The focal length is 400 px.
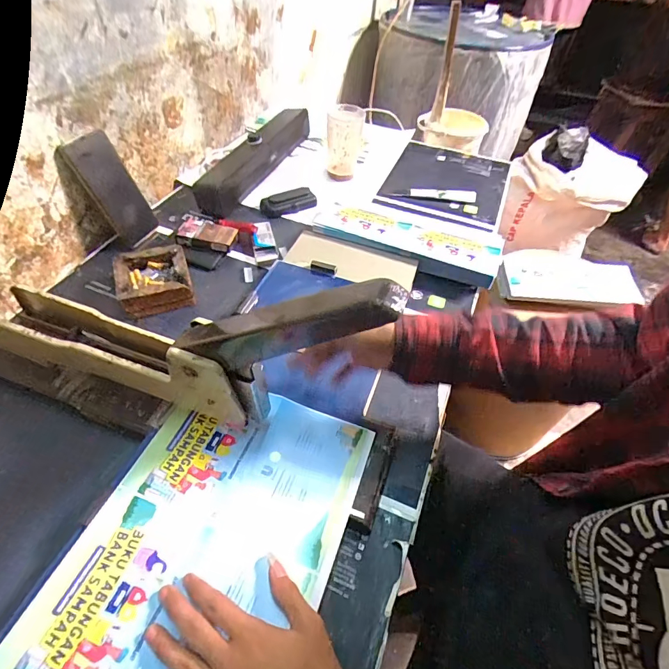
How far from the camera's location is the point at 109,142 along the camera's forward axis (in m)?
0.623

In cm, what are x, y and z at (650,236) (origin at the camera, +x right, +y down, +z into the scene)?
(175.1, -54.1, 222.0)

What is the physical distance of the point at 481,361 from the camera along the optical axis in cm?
36.9

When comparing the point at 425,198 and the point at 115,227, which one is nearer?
the point at 115,227

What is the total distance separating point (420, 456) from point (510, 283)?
63.6 cm

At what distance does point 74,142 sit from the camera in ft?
1.891

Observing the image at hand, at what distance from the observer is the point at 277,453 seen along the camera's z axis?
1.407 ft

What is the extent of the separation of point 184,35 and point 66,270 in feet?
1.516

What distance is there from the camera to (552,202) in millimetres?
1485

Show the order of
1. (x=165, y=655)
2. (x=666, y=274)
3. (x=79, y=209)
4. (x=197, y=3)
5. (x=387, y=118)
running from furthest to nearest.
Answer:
(x=666, y=274) > (x=387, y=118) > (x=197, y=3) > (x=79, y=209) > (x=165, y=655)

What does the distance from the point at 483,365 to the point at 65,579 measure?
0.414m

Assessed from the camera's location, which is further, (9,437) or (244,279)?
(244,279)

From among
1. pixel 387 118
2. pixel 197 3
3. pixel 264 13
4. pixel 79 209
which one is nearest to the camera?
pixel 79 209

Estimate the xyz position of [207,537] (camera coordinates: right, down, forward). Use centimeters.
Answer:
(-11.9, 19.0, 37.4)

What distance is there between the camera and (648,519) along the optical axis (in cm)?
26.8

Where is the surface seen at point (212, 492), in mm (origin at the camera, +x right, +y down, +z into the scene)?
(-121, 157, 399)

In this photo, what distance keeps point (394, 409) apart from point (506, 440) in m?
0.947

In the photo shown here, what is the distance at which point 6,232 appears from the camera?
1.795 feet

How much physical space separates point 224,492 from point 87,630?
5.65 inches

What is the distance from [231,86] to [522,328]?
828mm

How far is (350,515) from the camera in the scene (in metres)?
0.395

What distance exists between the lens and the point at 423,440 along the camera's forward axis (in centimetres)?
48.5

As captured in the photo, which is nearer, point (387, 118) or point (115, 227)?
point (115, 227)
